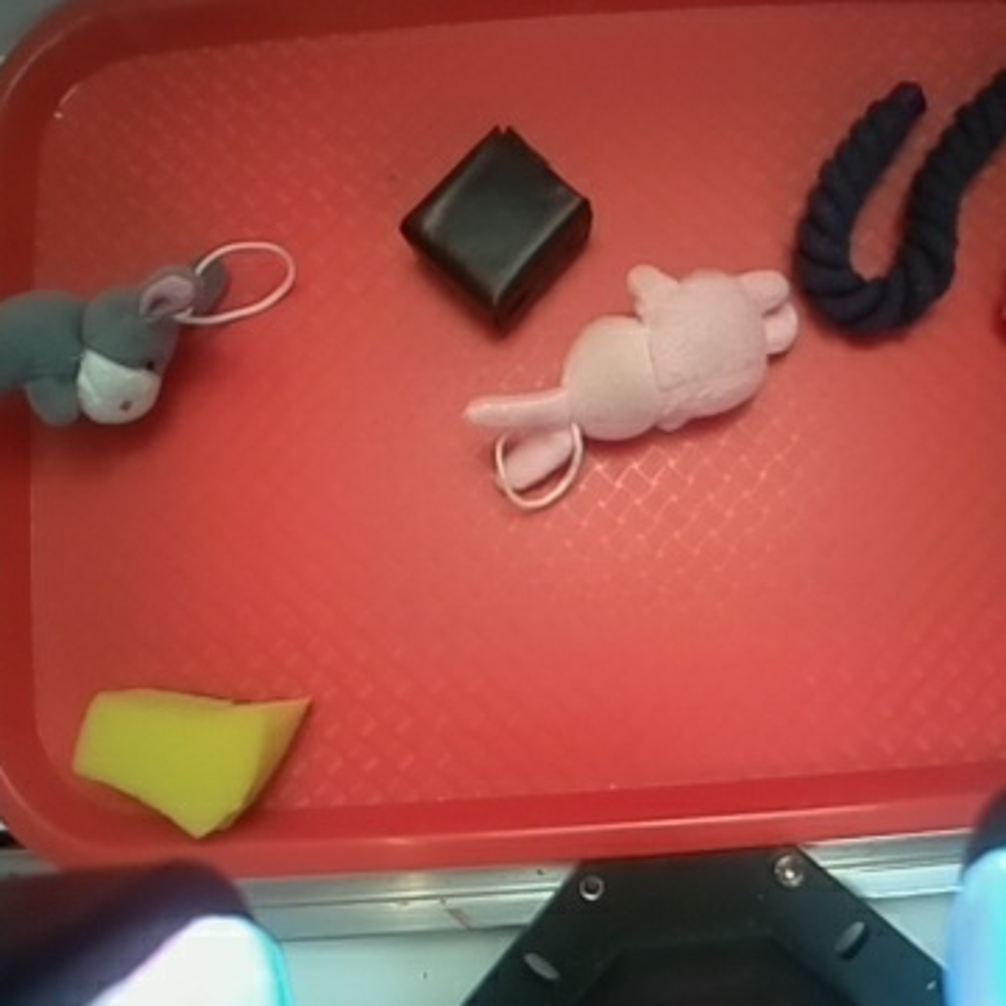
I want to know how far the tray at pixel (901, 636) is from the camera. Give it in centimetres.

approximately 29.7 centimetres

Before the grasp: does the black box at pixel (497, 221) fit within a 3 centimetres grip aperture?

no

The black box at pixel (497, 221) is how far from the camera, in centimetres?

approximately 28.2 centimetres

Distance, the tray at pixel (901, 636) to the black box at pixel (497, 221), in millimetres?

approximately 183 millimetres

